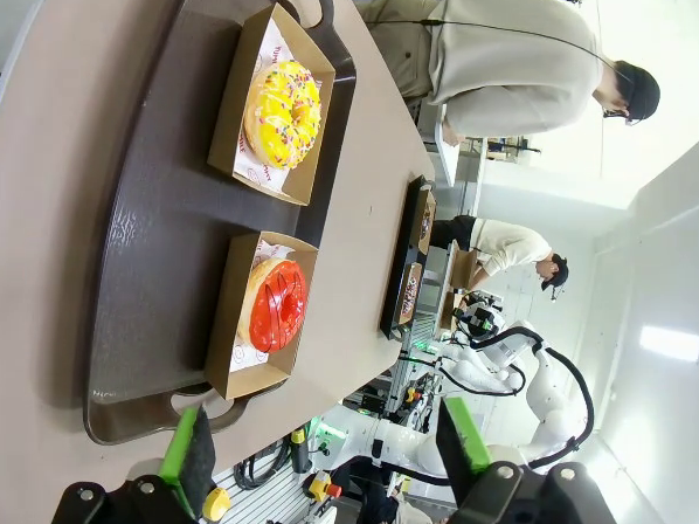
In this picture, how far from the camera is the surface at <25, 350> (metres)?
Around 0.187 metres.
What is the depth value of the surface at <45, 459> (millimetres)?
Around 200 millimetres.
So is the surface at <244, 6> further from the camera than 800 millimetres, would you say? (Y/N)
N.
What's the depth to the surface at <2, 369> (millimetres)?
Around 171 millimetres.
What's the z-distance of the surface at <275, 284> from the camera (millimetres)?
Around 389 millimetres.
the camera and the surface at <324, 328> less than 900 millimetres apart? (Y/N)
Y.
